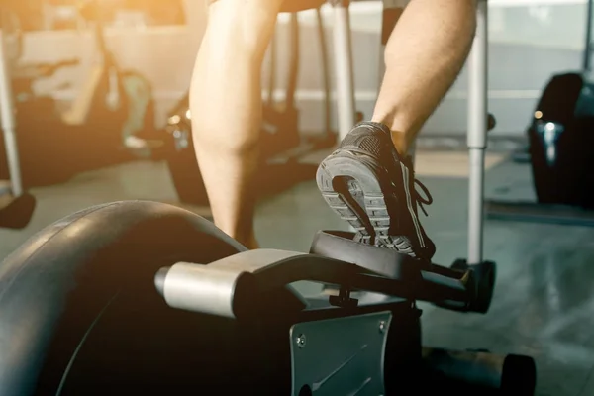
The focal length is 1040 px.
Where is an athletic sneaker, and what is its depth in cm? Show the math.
Position in the image: (376, 191)
Edge pixels: (344, 139), (426, 259)
Span in pixels = sqrt((426 - 344)^2 + (259 - 139)^2) = 145 px
Physical span: about 21.6 cm
Distance from the camera = focal length * physical span / span in pixels = 1040 * 21.6 / 145 = 154.9 cm
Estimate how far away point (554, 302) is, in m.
2.150
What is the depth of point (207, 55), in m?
1.711
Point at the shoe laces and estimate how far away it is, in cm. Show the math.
Position in the image: (421, 197)
Edge pixels: (417, 179), (428, 216)
Span in pixels = sqrt((428 - 417)^2 + (216 - 179)^2) = 39 px
Physical span: about 6.0 cm
Distance from the camera = focal length * physical span / span in pixels = 1040 * 6.0 / 39 = 160.0 cm
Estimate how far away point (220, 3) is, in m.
1.705
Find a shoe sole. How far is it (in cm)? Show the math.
Position in the image: (359, 199)
Edge pixels: (328, 157), (406, 253)
Span in pixels = sqrt((406 - 328)^2 + (253 - 157)^2) = 124 px
Physical span: about 18.3 cm
Distance from the camera = focal length * physical span / span in pixels = 1040 * 18.3 / 124 = 153.5 cm
